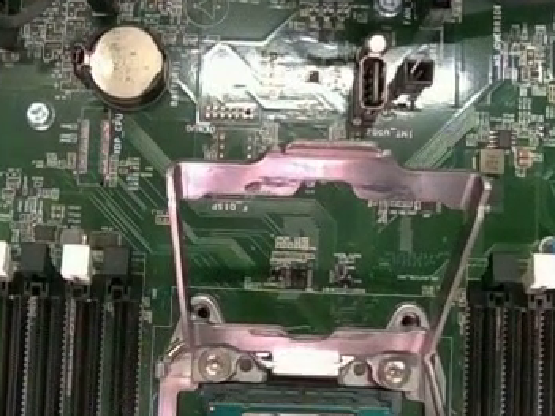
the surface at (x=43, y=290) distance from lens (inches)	6
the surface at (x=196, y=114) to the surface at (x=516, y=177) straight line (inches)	4
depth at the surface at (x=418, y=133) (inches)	7
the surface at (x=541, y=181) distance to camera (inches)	7
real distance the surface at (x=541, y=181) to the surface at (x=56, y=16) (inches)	6
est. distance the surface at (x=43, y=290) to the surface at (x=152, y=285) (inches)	1
